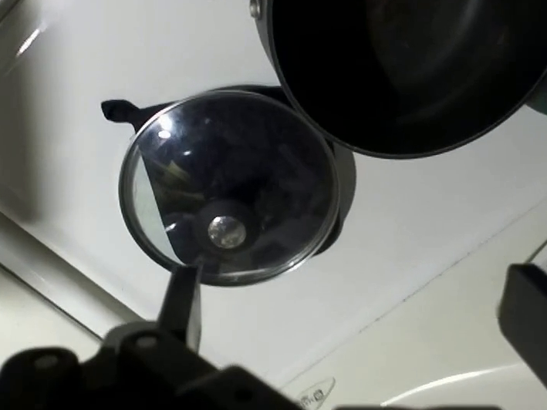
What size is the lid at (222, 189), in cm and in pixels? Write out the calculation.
True span ≈ 18.9 cm
Opposite edges: (122, 210), (334, 166)
Span in the image = √((334 - 122)² + (210 - 166)²) = 217 px
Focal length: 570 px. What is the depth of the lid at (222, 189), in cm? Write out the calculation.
Depth = focal length × true span / span in the image = 570 × 18.9 / 217 = 49.6 cm
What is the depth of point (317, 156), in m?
0.47
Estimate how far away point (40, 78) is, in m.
0.45
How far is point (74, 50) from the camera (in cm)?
43.7
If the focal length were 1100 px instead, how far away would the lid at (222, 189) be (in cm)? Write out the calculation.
Depth = focal length × true span / span in the image = 1100 × 18.9 / 217 = 95.8 cm
